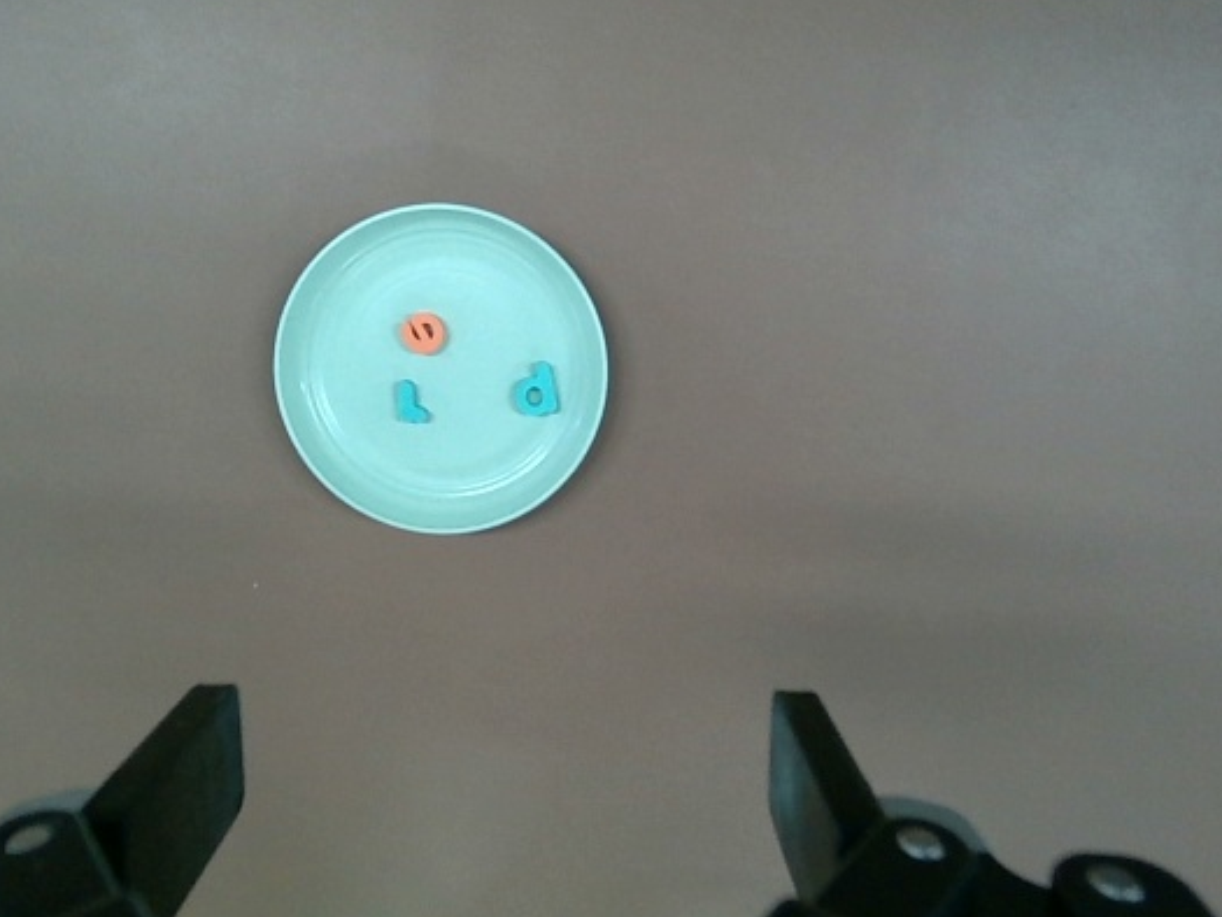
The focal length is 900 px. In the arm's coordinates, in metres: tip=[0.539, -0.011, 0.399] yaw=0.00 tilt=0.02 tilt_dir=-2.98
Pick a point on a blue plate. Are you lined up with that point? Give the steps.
Blue plate: pixel (445, 438)
Going straight down, the gripper lands at: (563, 403)
Offset right in the image ≈ -0.074 m
Offset up in the image ≈ -0.022 m
Image right, in the arm's axes = (cos(yaw), sin(yaw)) = (cos(0.00), sin(0.00)) = (1.000, 0.000)
Image up, in the arm's axes = (-sin(yaw), cos(yaw)) = (0.000, 1.000)
Move = offset right × image right + offset up × image up = -0.074 × (1.000, 0.000) + (-0.022) × (0.000, 1.000) = (-0.074, -0.022) m
Goal = tip + move = (0.539, -0.011) + (-0.074, -0.022) = (0.465, -0.033) m
Length of the move = √((-0.074)² + (-0.022)²) = 0.077 m
Lined up (within 0.02 m)? 0.077 ≥ 0.02, so no
